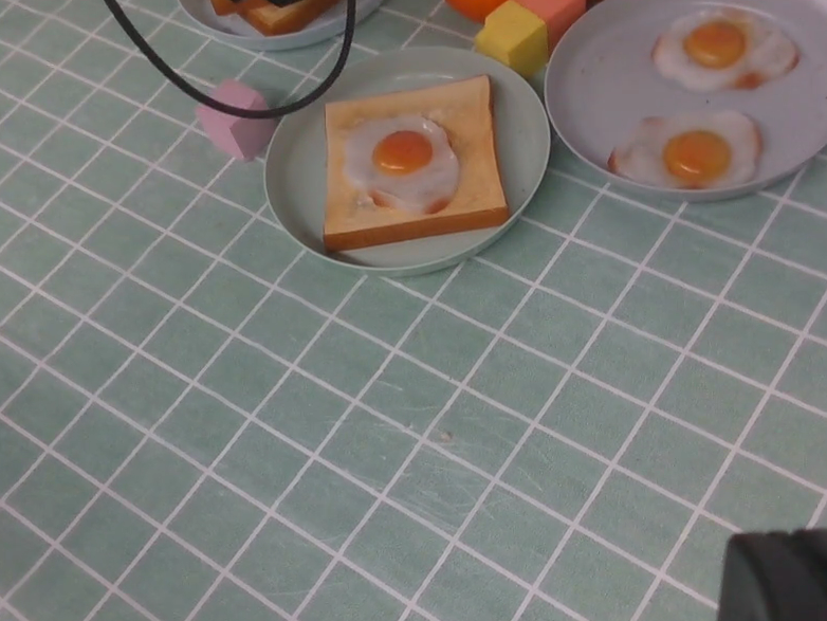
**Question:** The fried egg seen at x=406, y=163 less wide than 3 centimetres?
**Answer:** No.

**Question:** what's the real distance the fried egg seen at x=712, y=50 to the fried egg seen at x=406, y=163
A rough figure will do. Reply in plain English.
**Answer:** From the fried egg seen at x=712, y=50 to the fried egg seen at x=406, y=163 it is 21 centimetres.

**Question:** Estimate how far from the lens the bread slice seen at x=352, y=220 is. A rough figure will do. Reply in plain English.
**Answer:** The depth of the bread slice seen at x=352, y=220 is 59 centimetres.

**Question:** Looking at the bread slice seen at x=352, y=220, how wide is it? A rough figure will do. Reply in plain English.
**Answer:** A gripper closing on the bread slice seen at x=352, y=220 needs an opening of about 11 centimetres.

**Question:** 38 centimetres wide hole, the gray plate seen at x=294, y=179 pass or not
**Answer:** Yes.

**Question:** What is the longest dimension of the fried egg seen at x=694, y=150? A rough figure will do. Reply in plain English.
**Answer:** Tip to tip, the fried egg seen at x=694, y=150 measures about 9 centimetres.

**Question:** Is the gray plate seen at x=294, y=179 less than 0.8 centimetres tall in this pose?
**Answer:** No.

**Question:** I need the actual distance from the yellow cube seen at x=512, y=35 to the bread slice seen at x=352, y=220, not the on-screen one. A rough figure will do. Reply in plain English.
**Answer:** Measured point to point, the yellow cube seen at x=512, y=35 and the bread slice seen at x=352, y=220 are 17 centimetres apart.

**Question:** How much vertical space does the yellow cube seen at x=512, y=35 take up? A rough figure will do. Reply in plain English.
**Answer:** The yellow cube seen at x=512, y=35 stands 4 centimetres high.

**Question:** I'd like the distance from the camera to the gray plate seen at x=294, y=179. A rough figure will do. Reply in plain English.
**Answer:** The range from the camera to the gray plate seen at x=294, y=179 is 64 centimetres.

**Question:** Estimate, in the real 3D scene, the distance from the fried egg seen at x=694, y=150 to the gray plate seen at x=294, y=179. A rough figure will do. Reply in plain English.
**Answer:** The fried egg seen at x=694, y=150 and the gray plate seen at x=294, y=179 sit about 25 centimetres from each other.

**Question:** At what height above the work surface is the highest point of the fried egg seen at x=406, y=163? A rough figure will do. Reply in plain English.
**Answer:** The top of the fried egg seen at x=406, y=163 is 3 centimetres above the work surface.

